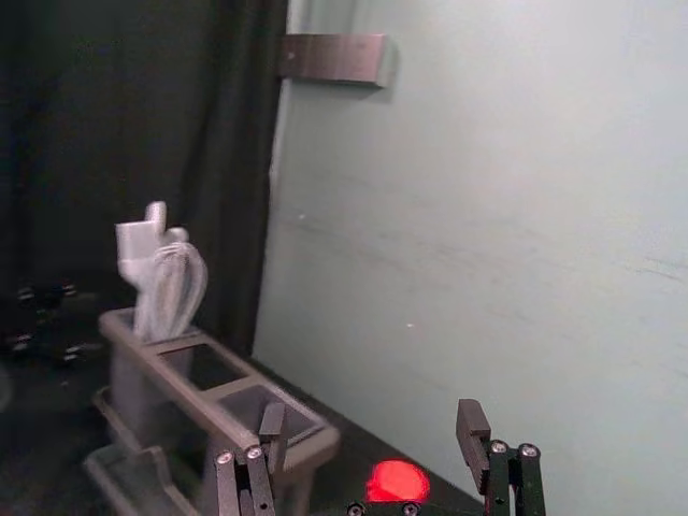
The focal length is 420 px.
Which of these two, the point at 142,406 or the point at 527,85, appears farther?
the point at 527,85

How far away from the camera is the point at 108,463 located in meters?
0.399

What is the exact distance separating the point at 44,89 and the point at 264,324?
2.181ft

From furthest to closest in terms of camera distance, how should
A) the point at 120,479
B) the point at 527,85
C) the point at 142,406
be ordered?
the point at 527,85 > the point at 120,479 > the point at 142,406

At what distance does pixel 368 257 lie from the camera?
0.887m

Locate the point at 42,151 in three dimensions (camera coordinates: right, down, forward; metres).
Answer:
(-0.534, -0.192, 0.744)

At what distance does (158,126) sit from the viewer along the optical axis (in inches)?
33.38

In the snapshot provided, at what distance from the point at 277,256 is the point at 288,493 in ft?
2.629

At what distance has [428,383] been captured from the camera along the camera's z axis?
32.85 inches

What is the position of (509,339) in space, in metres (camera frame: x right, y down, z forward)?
(0.289, 0.139, 0.735)

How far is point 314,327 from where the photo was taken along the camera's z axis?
991 millimetres

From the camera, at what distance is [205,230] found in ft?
3.225

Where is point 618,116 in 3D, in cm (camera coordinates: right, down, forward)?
(40.1, -20.8, 61.0)

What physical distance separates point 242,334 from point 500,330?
62.4 cm

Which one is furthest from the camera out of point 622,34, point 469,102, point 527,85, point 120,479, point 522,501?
point 469,102

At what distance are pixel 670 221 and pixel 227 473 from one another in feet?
2.259

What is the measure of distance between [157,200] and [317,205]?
343 mm

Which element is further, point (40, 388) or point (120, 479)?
point (40, 388)

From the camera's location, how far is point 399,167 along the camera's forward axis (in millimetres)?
825

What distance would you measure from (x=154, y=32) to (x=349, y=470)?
812 mm

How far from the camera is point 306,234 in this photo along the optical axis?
979 millimetres

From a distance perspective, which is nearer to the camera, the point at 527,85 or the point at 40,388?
the point at 40,388

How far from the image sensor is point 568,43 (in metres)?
0.637
